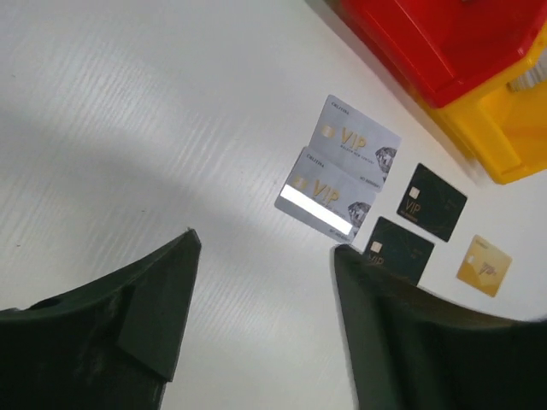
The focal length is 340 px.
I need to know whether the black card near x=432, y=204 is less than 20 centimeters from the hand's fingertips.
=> nope
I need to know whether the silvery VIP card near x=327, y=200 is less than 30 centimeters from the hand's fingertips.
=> yep
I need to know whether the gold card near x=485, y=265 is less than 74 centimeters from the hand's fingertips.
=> yep
